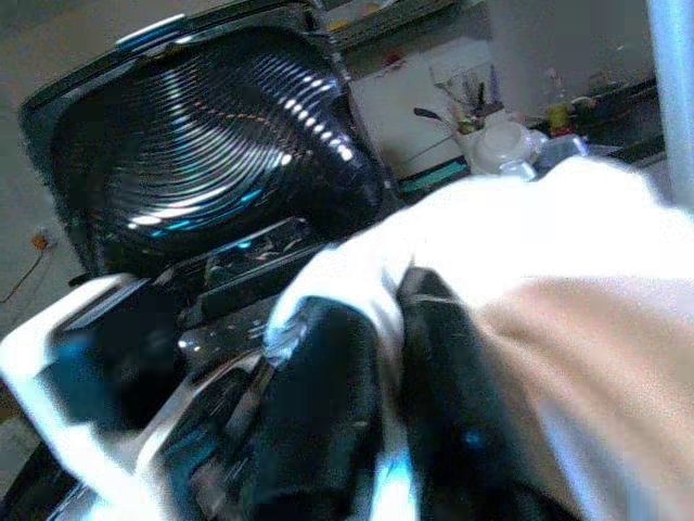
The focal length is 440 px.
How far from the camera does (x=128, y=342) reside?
0.132m

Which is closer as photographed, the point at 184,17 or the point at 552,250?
the point at 552,250

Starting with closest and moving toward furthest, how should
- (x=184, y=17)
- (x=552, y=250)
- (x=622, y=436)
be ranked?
(x=622, y=436), (x=552, y=250), (x=184, y=17)

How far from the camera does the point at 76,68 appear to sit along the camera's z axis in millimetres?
672

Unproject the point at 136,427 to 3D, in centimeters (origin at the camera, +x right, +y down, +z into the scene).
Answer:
(-6.3, 5.1, 13.1)

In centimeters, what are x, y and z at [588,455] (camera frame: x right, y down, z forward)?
(3.8, 3.1, 6.9)

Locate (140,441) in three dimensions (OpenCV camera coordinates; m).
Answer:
(-0.063, 0.056, 0.133)

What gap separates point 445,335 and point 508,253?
0.145ft

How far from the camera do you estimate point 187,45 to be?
2.203ft

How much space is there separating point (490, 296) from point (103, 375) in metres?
0.106

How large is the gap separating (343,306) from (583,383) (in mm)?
44

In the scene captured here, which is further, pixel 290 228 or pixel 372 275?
pixel 290 228

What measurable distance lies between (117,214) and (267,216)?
23.8 cm

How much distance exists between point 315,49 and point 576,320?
710 millimetres

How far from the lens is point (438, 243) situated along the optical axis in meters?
0.104

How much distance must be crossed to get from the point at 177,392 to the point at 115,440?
2.3 centimetres

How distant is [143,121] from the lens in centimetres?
68.2

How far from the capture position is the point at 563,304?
0.301 feet

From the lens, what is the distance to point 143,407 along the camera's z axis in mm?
133

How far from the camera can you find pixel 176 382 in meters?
0.147

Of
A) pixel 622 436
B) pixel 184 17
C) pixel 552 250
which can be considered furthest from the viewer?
pixel 184 17

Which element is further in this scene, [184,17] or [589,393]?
[184,17]

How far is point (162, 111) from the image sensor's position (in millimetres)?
680
